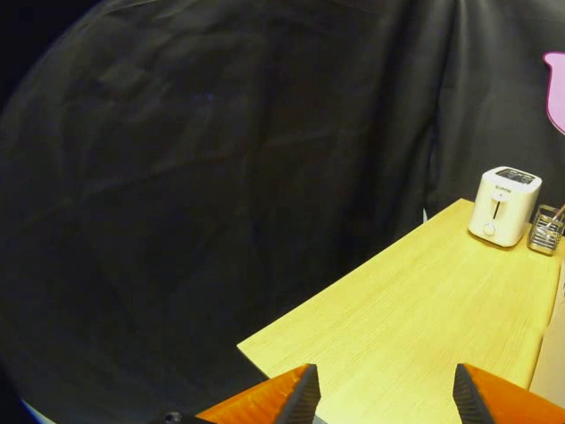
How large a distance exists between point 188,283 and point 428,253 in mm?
458

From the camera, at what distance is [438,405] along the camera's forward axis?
201 mm

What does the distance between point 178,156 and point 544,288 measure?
0.680 metres

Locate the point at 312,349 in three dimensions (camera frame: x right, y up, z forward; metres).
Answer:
(0.026, -0.187, 0.309)

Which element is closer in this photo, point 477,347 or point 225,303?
point 477,347

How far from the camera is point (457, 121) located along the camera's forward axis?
0.701 meters

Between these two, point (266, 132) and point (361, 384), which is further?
point (266, 132)

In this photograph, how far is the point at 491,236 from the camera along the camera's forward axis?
478 millimetres

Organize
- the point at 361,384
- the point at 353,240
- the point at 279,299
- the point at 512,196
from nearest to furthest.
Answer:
the point at 361,384 → the point at 512,196 → the point at 279,299 → the point at 353,240

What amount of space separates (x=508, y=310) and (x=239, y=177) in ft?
1.666

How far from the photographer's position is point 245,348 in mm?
321

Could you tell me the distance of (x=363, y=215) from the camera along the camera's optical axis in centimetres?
79.0

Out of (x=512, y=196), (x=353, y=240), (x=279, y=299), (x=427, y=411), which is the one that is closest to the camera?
(x=427, y=411)

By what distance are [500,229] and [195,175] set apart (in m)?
0.594

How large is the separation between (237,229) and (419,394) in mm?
411

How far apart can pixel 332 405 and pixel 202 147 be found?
1.430 feet

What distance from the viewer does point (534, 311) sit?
11.41 inches

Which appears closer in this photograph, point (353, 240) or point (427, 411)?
point (427, 411)

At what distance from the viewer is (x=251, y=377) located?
0.654m

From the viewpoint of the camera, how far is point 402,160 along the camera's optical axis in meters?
0.779

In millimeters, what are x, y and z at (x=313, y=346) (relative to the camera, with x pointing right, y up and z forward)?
(28, -185, 313)

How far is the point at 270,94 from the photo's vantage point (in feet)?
1.553

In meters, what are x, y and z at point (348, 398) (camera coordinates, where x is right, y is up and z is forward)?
(0.051, -0.222, 0.237)
